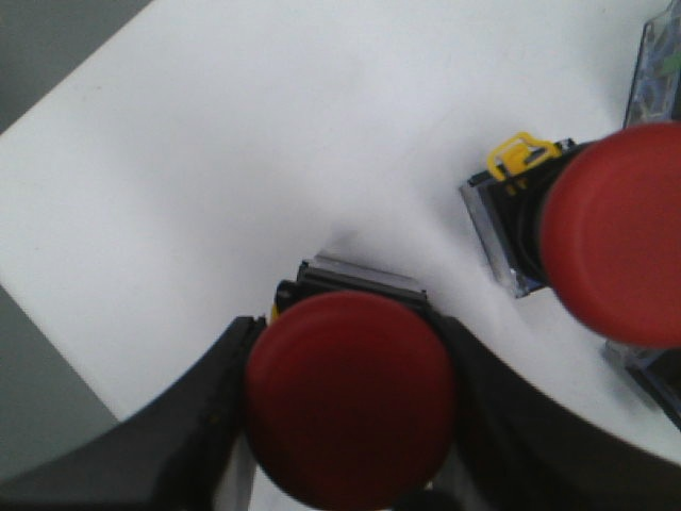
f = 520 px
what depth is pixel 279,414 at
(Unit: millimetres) around 91 mm
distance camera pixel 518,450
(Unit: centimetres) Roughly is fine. around 7 cm
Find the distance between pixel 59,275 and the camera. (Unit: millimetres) around 166 mm
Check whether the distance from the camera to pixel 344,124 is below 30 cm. yes
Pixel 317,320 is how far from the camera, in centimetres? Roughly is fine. around 9 cm
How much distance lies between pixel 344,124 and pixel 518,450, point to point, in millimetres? around 113 mm
